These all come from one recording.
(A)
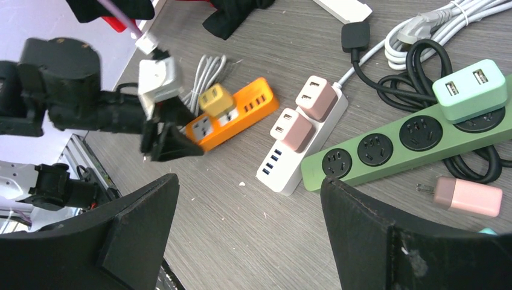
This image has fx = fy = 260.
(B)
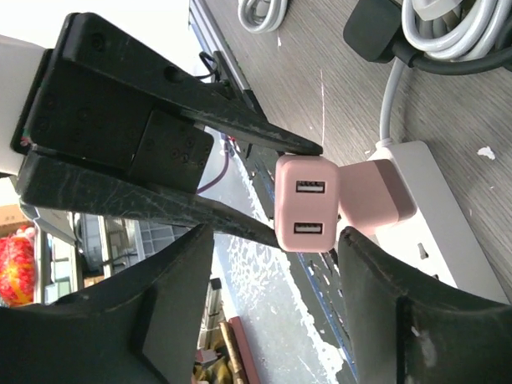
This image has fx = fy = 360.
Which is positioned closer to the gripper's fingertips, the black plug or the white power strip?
the white power strip
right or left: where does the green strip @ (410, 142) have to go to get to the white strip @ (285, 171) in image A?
left
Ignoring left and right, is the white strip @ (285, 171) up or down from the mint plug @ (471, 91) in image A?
down
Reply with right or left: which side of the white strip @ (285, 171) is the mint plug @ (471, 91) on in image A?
right
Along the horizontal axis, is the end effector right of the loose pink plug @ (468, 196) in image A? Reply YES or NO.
NO
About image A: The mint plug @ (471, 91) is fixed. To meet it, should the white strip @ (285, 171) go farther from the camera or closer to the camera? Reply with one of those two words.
closer
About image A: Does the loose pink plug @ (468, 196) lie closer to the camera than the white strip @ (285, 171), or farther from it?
closer
